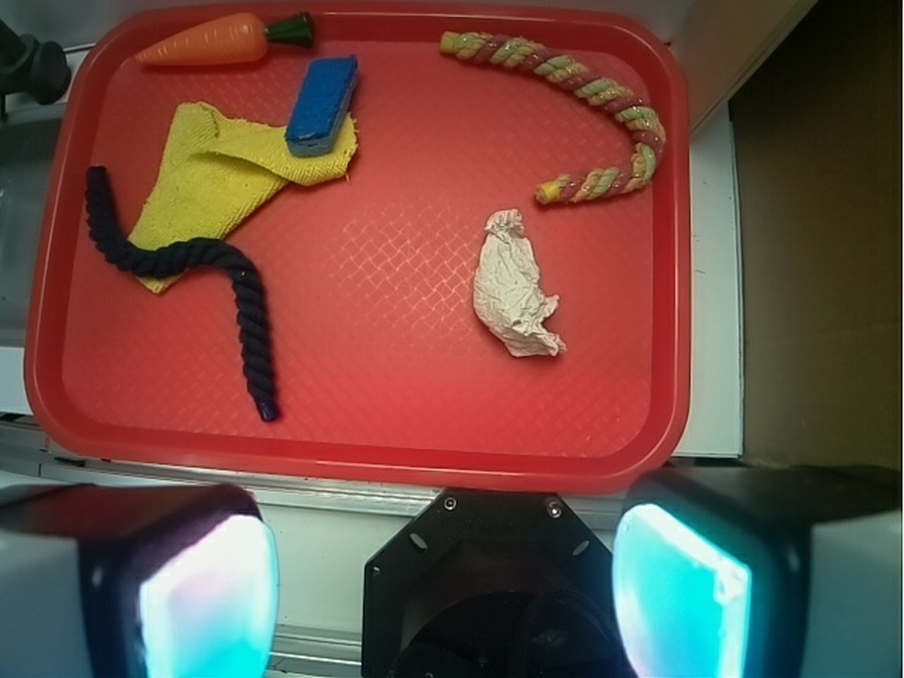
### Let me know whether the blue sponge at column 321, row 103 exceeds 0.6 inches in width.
Yes.

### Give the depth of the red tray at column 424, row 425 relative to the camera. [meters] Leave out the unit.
0.28

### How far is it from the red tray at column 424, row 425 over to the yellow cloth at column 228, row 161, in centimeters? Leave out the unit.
21

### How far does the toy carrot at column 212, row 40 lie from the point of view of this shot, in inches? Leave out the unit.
11

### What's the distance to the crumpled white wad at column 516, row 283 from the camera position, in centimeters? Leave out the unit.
25

